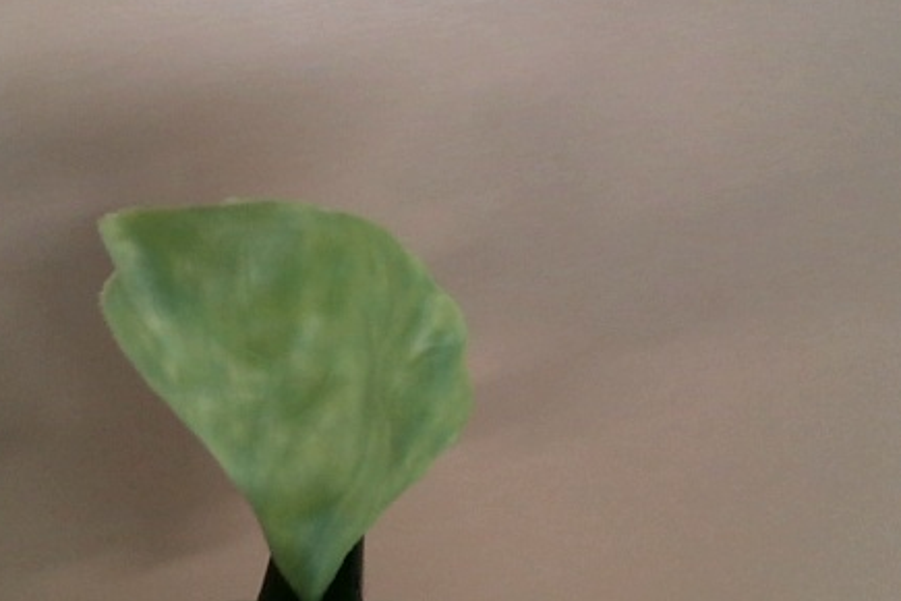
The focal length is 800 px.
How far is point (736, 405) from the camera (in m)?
0.26
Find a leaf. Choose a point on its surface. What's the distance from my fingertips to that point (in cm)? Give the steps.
Where the fingertips would meet: pixel (320, 564), depth ≈ 16.4 cm
Leaf: pixel (297, 384), depth ≈ 14.6 cm
Ahead = object depth − fingertip depth = 14.6 − 16.4 = -1.8 cm
Right of the fingertips ≈ -0.3 cm
Down from the fingertips ≈ -3.9 cm
Straight-line distance = √(ahead² + right² + down²) = √((-1.8)² + (-0.3)² + (-3.9)²) = 4.3 cm
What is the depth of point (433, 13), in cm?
20.6
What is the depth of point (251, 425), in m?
0.14
